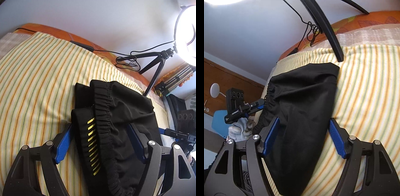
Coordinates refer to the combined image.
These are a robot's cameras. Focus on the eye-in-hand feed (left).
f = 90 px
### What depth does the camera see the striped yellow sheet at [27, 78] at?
The camera is 108 mm from the striped yellow sheet at [27, 78].

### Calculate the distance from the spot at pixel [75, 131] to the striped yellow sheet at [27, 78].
About 106 mm apart.

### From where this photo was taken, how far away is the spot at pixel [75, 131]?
Its depth is about 107 mm.

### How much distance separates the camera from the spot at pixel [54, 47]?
Looks like 159 mm.

